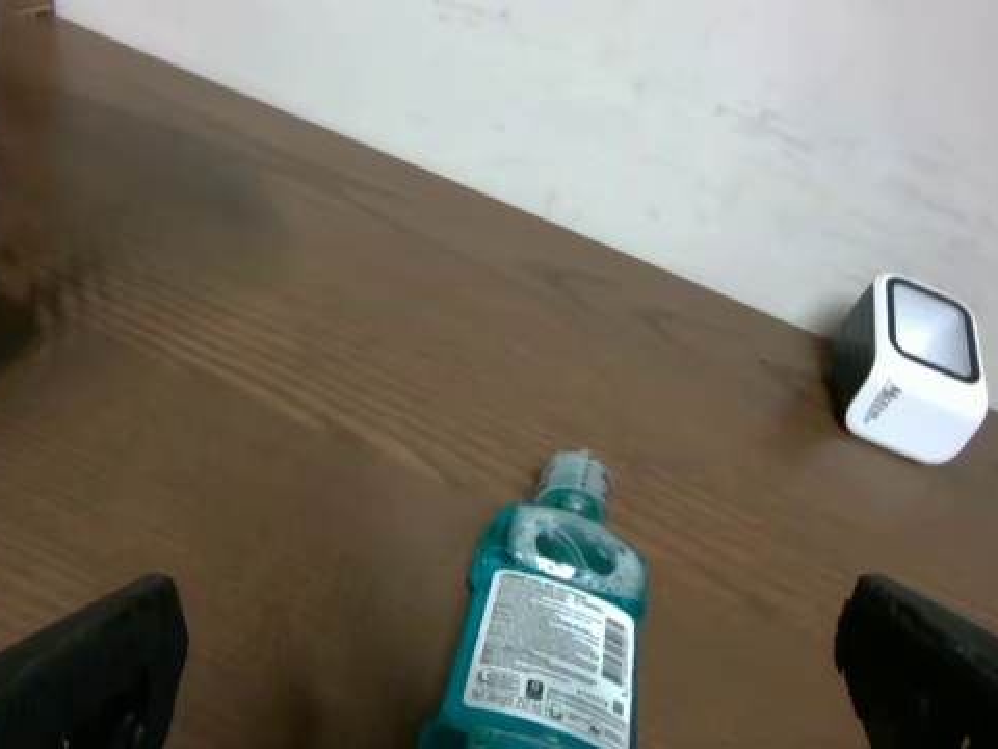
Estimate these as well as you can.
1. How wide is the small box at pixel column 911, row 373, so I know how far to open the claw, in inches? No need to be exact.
Somewhere near 5 inches.
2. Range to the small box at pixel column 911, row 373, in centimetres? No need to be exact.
The depth is 46 centimetres.
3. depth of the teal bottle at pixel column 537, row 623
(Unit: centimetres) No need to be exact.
The teal bottle at pixel column 537, row 623 sits about 24 centimetres away.
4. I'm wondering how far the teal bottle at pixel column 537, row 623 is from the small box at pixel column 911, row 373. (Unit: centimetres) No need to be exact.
Just about 36 centimetres.
